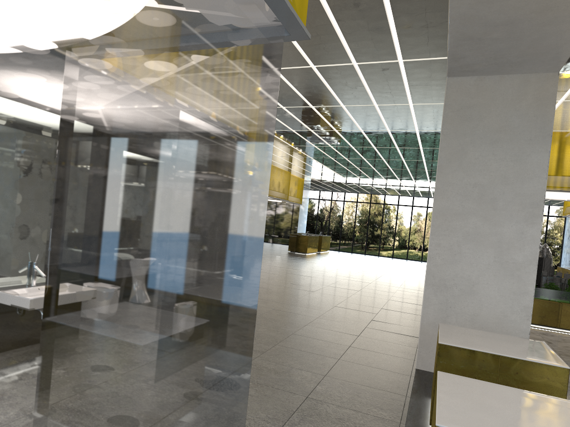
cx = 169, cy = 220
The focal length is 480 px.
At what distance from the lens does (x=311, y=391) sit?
7023 millimetres

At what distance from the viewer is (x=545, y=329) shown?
14.3m

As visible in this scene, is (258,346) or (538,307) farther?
(538,307)

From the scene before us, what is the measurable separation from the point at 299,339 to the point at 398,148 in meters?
13.1

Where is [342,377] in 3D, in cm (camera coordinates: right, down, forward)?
(283, 258, 780)

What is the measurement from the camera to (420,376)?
828cm

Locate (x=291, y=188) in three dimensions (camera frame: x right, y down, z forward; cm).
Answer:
(888, -237, 3461)

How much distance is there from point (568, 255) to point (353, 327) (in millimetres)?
36015

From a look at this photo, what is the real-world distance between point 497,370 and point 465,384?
5.90 ft

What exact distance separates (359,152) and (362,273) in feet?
25.8

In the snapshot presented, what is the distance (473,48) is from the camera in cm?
720

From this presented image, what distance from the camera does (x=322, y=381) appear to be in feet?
24.7

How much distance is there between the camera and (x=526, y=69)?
784cm

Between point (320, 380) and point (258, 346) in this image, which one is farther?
point (258, 346)

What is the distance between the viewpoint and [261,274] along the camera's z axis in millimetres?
20980

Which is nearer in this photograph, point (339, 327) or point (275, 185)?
point (339, 327)

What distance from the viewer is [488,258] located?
8.25m

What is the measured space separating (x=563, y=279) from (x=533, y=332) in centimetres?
348

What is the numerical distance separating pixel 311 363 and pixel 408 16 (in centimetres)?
598

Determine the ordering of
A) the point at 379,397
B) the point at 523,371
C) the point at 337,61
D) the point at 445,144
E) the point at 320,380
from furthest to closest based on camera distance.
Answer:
1. the point at 337,61
2. the point at 445,144
3. the point at 320,380
4. the point at 379,397
5. the point at 523,371

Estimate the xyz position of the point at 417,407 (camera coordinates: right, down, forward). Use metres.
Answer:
(3.53, 2.67, 6.78)

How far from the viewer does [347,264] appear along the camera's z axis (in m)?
31.3

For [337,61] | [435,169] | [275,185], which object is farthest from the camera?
[275,185]
